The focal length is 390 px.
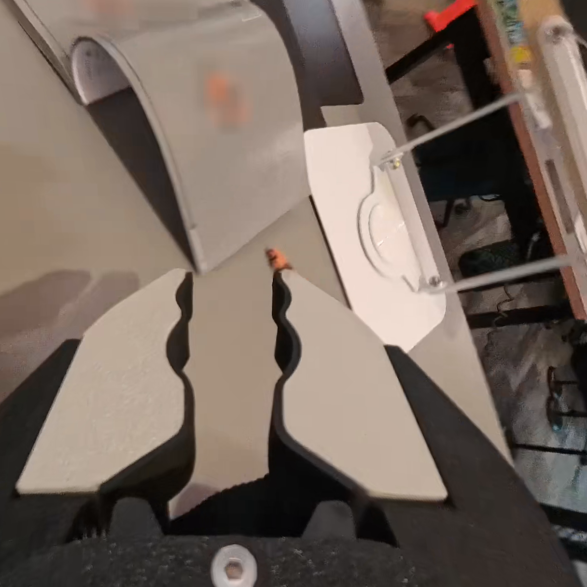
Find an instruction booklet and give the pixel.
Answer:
(172, 117)

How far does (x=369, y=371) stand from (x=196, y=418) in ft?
0.57

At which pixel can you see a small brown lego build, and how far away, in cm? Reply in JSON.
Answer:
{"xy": [277, 258], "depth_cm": 29.7}

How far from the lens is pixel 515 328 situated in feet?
9.96

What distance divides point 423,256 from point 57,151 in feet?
1.23

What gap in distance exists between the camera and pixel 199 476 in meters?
0.23

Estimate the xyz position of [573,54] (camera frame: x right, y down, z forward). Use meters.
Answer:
(0.187, -0.163, 0.305)

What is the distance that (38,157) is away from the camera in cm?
19.0

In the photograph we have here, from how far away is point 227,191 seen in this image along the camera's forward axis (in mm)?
237

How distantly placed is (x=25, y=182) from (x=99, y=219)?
1.60 inches

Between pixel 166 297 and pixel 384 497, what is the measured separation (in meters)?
0.07

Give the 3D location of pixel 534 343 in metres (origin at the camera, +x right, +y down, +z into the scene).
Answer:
(1.753, 0.386, 3.242)

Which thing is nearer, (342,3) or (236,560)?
(236,560)

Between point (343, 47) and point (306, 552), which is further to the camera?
point (343, 47)

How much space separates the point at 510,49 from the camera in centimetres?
137.2

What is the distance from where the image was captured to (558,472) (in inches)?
122.55

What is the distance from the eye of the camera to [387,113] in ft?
1.53

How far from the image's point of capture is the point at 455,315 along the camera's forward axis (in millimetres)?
496
